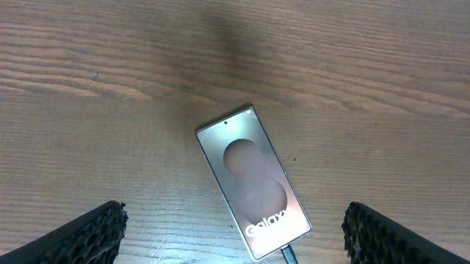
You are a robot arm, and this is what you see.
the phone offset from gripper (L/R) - Right: 2.9 cm.
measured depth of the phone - 27.2 cm.
